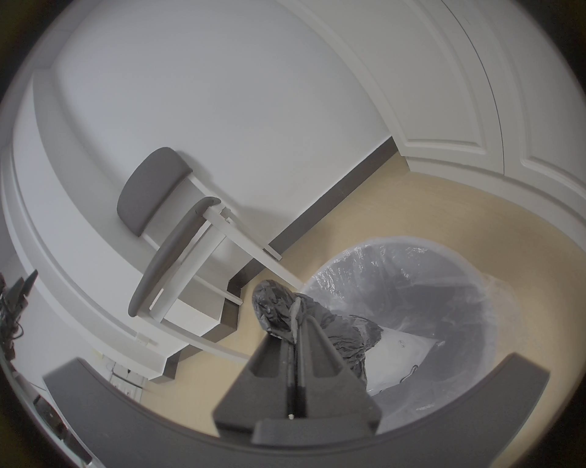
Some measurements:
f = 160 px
Query: Estimate the extra distance from the camera to the surface at (327,189) compared with the surface at (416,209). Give it in cm.
Result: ~31.4 centimetres
Query: The surface at (175,164) or the surface at (244,306): which one is farther away from the camera?
Result: the surface at (244,306)
Query: Which one's further back, the surface at (242,361) or the surface at (383,309)?
Result: the surface at (242,361)
Query: What's the camera depth reading for the surface at (166,176) (cm)?
Result: ~51.0 centimetres
Query: How far is it from the surface at (383,309) over to the surface at (242,361) (cm)?
Result: ~49.2 centimetres
